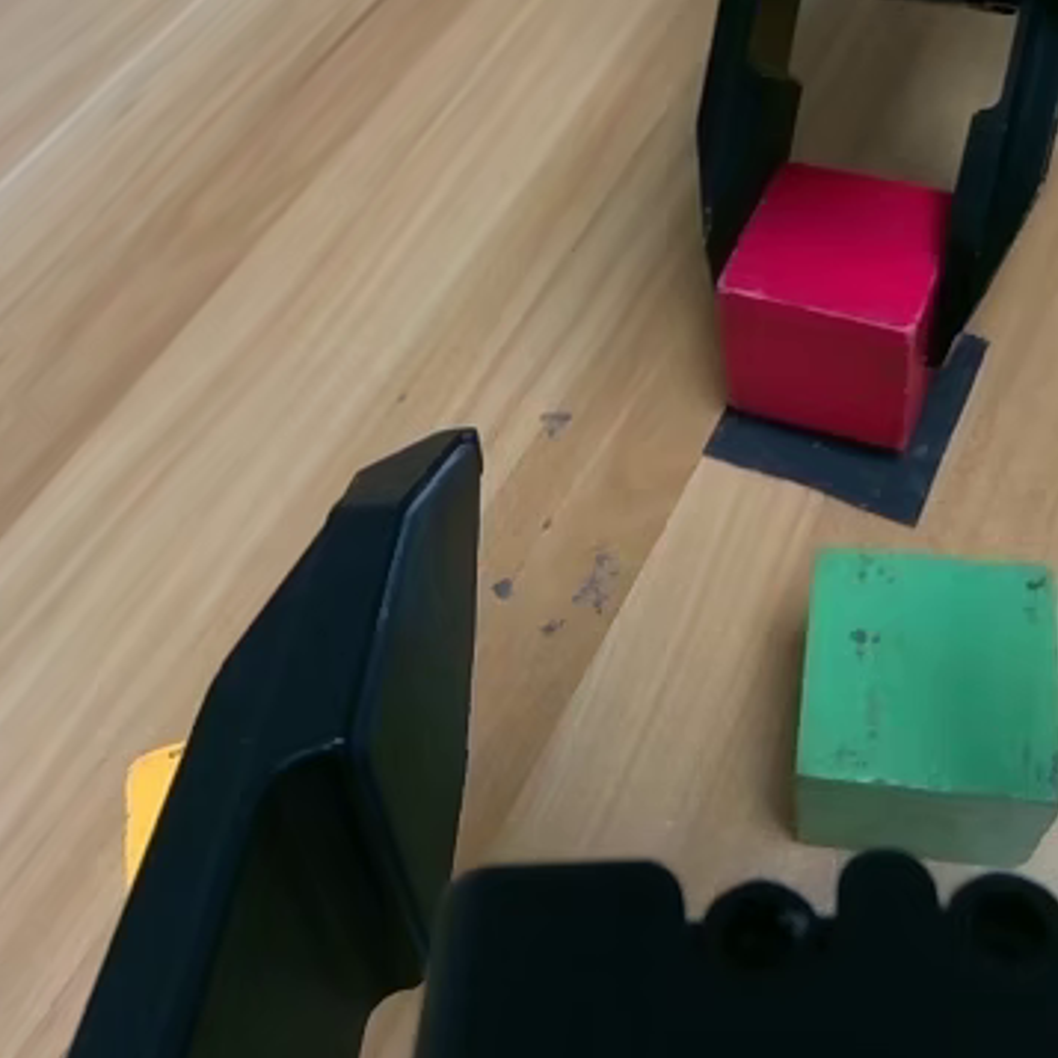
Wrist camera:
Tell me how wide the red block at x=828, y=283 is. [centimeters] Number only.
4.1

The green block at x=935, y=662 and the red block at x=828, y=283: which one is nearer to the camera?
green block

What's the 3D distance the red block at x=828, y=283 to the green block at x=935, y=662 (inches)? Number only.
3.1

